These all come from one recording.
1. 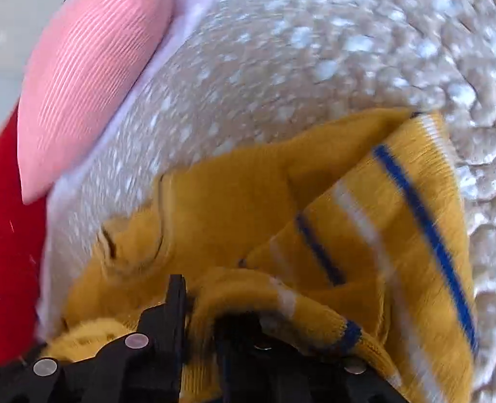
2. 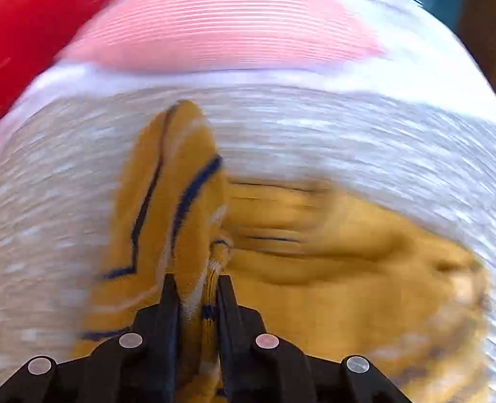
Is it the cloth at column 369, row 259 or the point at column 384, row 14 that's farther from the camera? the point at column 384, row 14
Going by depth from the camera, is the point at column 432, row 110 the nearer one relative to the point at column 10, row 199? no
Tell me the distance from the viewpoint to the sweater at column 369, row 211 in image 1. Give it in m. 0.098 m
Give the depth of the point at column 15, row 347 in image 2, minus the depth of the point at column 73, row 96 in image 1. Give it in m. -0.122 m
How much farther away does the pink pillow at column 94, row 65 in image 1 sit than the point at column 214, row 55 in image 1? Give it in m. 0.036 m
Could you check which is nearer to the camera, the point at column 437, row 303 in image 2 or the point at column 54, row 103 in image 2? the point at column 437, row 303 in image 2
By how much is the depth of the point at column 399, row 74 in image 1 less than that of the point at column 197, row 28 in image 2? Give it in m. 0.191 m
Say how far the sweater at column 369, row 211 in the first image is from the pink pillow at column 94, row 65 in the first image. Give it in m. 0.301 m
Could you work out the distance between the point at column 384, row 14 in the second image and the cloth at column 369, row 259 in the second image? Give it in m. 0.710 m
